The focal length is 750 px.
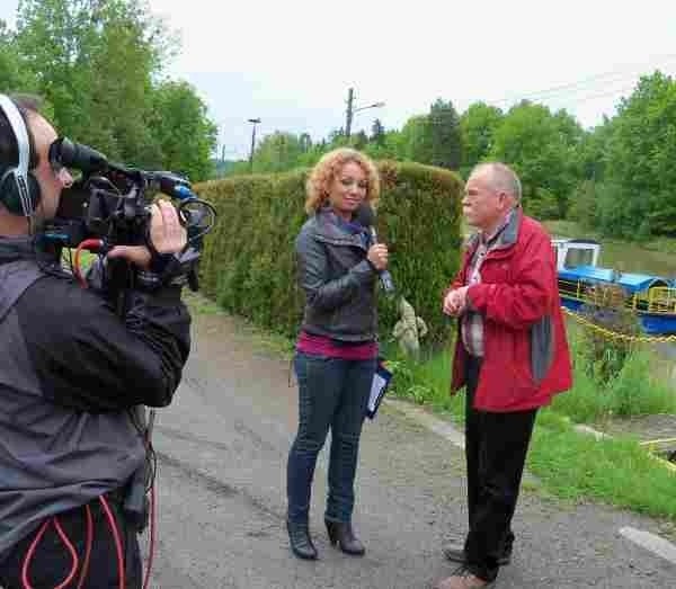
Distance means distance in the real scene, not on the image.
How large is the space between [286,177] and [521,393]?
6750 mm

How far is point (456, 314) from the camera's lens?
3584 millimetres

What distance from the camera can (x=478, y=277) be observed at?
361cm

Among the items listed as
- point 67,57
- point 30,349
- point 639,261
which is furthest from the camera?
point 639,261

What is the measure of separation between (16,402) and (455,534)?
9.95 feet

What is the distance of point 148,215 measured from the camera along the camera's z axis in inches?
70.2

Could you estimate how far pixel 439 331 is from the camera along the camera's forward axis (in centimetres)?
795

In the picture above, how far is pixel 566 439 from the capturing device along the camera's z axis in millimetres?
5582

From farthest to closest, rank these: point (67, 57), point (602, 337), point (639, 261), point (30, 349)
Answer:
point (639, 261)
point (67, 57)
point (602, 337)
point (30, 349)

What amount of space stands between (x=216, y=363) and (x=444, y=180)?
3304 mm

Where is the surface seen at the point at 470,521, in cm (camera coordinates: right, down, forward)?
(66, 113, 371)

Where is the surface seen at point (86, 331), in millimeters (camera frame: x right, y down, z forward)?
(-549, 81, 1629)

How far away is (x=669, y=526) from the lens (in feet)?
14.1

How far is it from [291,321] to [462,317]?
238 inches

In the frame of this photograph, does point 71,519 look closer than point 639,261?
Yes

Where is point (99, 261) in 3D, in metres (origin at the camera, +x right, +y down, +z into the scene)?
(-0.62, -0.09, 1.96)

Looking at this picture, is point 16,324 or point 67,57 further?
point 67,57

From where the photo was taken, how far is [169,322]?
177 centimetres

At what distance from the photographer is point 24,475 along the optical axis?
67.3 inches

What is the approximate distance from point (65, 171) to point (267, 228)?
870cm

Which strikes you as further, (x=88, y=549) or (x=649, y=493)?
(x=649, y=493)

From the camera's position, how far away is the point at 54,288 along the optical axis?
1.66 m

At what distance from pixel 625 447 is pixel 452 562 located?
2.14 meters
